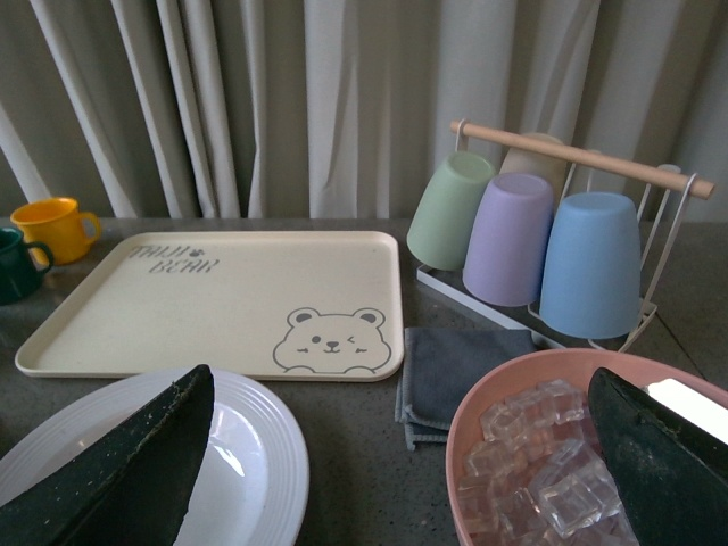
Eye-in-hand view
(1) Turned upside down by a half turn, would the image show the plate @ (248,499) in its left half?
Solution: no
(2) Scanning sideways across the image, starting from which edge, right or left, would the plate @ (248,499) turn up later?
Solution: right
